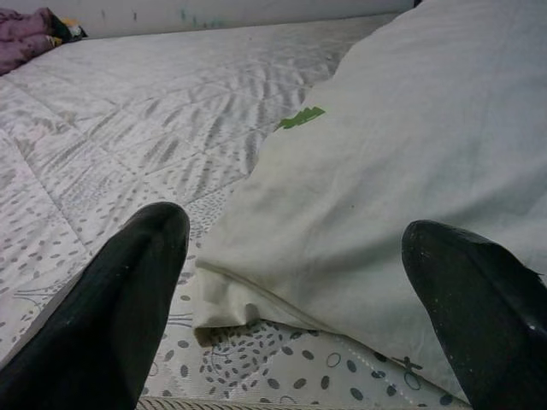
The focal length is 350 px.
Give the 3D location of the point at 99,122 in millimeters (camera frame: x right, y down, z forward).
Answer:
(-326, -151, 641)

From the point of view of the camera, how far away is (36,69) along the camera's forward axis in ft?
3.41

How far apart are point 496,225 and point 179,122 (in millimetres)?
538

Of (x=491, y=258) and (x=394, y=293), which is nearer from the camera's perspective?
(x=491, y=258)

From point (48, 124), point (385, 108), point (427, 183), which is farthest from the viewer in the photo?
point (48, 124)

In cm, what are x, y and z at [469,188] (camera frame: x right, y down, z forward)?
(10.5, -0.8, 18.7)

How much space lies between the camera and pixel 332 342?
24.8 cm

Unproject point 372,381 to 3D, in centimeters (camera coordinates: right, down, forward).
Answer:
(6.3, 11.5, 22.5)

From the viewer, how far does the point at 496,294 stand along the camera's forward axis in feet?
0.21

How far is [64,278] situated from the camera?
0.32 metres

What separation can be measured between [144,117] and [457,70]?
0.55m

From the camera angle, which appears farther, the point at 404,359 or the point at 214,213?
the point at 214,213

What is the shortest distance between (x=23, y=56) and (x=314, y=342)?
1.34 meters

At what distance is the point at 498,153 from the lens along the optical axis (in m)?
0.19

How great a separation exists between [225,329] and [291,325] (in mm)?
51

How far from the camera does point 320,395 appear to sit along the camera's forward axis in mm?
220

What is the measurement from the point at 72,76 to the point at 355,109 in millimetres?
952

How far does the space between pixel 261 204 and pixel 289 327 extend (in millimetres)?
95

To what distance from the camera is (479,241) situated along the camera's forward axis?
7.9cm

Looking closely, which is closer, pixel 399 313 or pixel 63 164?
pixel 399 313

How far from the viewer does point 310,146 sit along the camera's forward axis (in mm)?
251

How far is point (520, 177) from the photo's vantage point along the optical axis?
0.589 feet

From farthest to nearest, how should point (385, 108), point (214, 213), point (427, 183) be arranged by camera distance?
point (214, 213)
point (385, 108)
point (427, 183)
